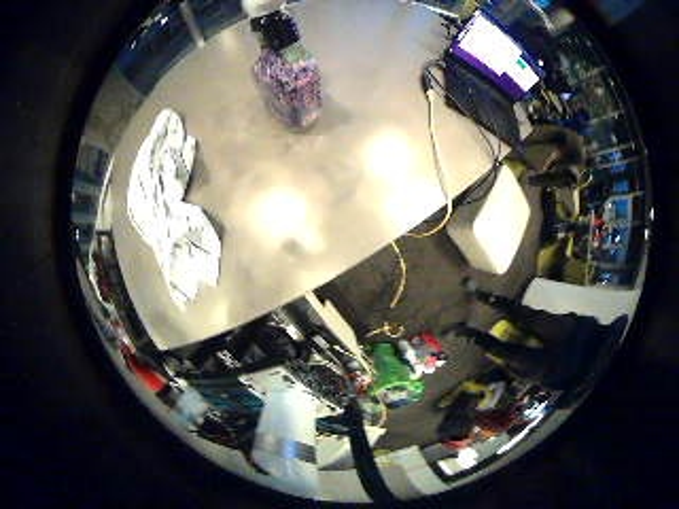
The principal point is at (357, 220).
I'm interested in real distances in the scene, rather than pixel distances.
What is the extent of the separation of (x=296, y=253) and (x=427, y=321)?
4.089 feet

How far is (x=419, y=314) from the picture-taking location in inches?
39.70

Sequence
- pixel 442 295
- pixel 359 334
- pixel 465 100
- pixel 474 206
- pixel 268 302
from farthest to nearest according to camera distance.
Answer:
pixel 442 295, pixel 359 334, pixel 474 206, pixel 465 100, pixel 268 302

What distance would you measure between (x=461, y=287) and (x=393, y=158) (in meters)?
1.30

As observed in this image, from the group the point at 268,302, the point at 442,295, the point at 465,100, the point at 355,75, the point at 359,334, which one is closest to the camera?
the point at 268,302

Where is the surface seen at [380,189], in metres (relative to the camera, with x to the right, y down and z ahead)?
(0.035, -0.041, 0.285)

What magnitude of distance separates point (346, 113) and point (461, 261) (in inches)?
50.42

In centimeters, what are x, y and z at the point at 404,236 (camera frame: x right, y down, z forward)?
(28.2, 15.8, 102.7)

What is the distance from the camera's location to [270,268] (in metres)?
0.24

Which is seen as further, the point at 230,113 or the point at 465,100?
the point at 465,100

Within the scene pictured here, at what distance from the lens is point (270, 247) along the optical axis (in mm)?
247

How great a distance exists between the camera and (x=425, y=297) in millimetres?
1023

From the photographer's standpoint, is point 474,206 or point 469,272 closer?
point 474,206

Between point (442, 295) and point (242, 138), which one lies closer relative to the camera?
point (242, 138)

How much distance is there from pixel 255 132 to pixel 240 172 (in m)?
0.08

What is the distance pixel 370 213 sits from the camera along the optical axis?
0.28 m

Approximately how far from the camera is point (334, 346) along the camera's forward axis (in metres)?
0.56

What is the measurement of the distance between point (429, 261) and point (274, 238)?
1.06m

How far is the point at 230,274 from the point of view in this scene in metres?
0.23

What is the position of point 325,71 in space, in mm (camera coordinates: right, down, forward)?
(-82, -324, 284)

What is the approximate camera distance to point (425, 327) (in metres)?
1.01

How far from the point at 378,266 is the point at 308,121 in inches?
35.87

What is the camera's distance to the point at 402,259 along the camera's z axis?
3.308 ft
